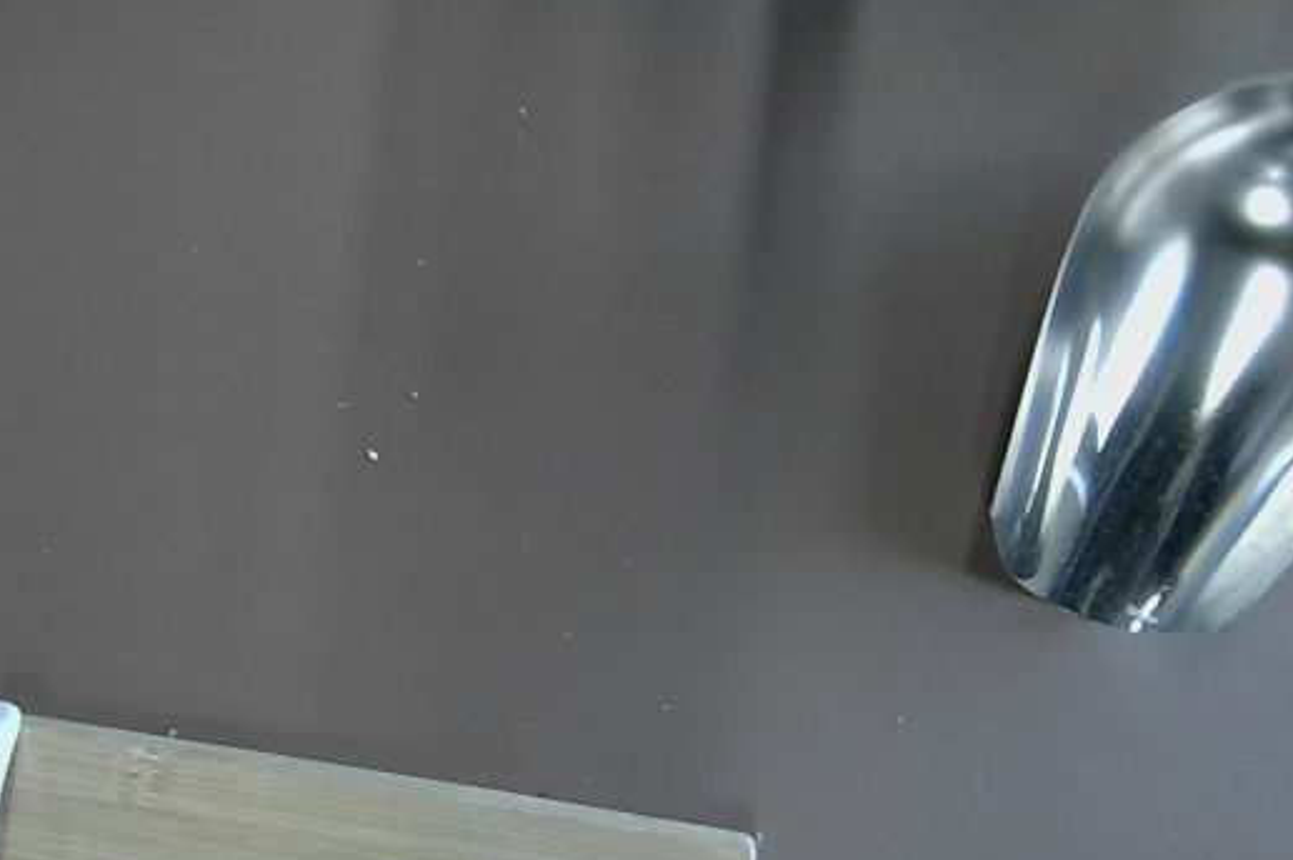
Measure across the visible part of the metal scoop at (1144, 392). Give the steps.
Physical size ≈ 13.1 cm
Endpoints: (1144, 136), (1144, 628)
Size in the image = 628 - 136 = 492 px
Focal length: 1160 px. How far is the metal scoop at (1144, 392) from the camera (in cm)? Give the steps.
Depth = focal length * physical size / size in the image = 1160 * 13.1 / 492 = 30.9 cm
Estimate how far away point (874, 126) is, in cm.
34.9
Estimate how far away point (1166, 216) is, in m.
0.305
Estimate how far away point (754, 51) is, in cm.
35.6
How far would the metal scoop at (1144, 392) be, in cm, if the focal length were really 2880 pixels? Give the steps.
Depth = focal length * physical size / size in the image = 2880 * 13.1 / 492 = 76.7 cm
